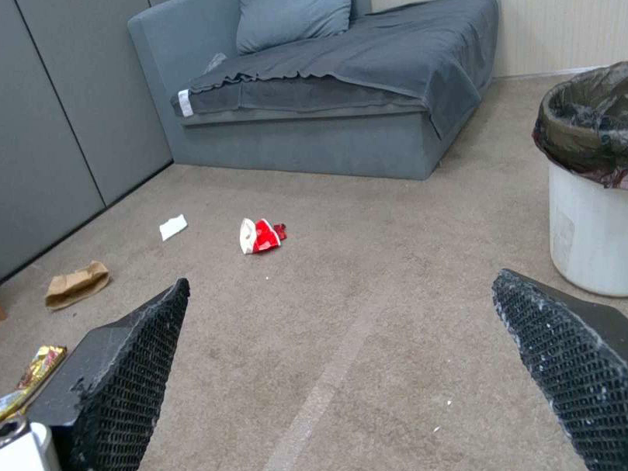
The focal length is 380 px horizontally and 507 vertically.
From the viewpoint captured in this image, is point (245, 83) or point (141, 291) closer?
point (141, 291)

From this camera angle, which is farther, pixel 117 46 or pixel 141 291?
pixel 117 46

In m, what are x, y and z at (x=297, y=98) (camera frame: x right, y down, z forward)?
(-0.057, -0.347, 1.307)

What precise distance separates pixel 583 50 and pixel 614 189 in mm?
1113

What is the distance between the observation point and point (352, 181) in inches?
51.63

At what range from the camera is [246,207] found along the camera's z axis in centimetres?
135.9

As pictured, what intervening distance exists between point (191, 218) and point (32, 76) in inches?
28.23

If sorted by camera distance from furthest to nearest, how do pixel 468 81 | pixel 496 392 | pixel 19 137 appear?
pixel 19 137, pixel 468 81, pixel 496 392

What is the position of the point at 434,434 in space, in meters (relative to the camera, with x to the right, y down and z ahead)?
(0.193, 0.240, 0.602)

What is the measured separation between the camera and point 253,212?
1.32 meters

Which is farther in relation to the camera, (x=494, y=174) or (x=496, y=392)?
(x=494, y=174)

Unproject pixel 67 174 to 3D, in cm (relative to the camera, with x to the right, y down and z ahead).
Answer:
(-100.8, -18.5, 153.6)

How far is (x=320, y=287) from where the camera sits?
36.81 inches

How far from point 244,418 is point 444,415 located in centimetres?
35.9

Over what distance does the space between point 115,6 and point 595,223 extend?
1793 mm

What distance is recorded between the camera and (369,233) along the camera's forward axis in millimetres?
1058

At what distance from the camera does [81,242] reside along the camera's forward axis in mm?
1489

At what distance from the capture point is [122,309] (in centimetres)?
108.6

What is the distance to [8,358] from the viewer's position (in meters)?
1.04

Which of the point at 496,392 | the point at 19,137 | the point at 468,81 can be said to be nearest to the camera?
the point at 496,392

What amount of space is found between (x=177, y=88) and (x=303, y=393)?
1405 millimetres

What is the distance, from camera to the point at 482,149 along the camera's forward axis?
1.24 meters

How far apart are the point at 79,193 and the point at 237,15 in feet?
3.39
